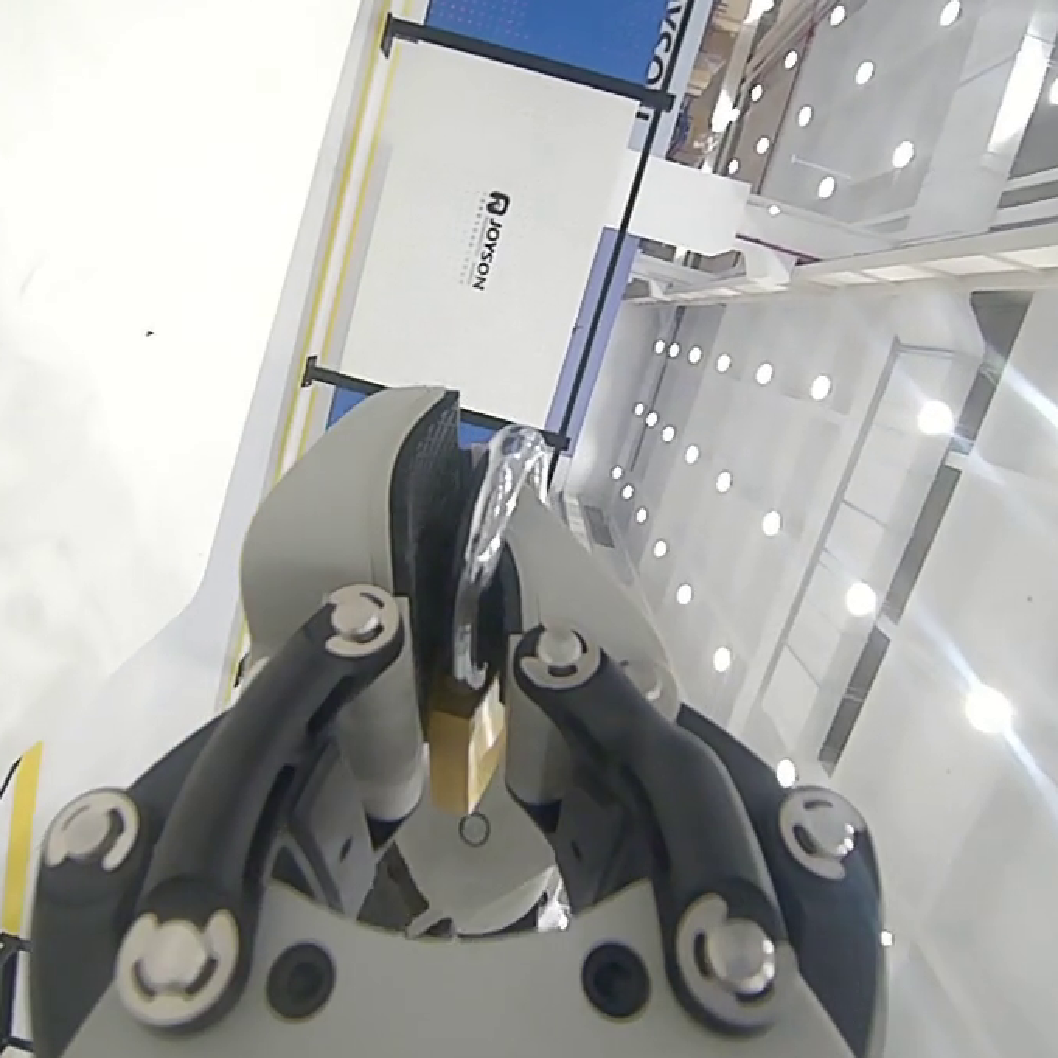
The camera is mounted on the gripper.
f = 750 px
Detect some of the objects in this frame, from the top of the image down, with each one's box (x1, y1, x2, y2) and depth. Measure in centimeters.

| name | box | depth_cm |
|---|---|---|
| white partition panel | [342, 45, 634, 424] | 324.7 |
| ceiling light | [963, 684, 1014, 735] | 422.0 |

